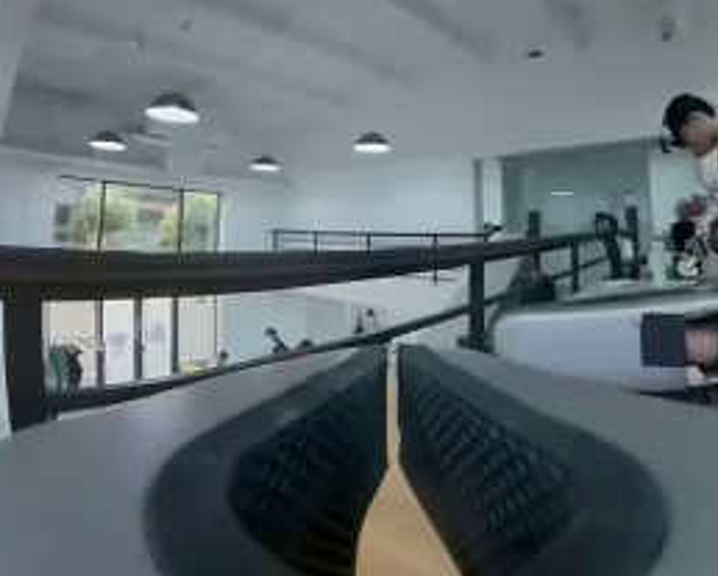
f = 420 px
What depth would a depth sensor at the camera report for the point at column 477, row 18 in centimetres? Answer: 438 cm.
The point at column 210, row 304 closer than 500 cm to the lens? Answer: No.
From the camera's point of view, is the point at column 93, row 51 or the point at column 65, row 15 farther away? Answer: The point at column 93, row 51.
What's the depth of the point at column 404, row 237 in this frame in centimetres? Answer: 685 cm.
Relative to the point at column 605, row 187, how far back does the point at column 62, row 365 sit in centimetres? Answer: 167 cm.
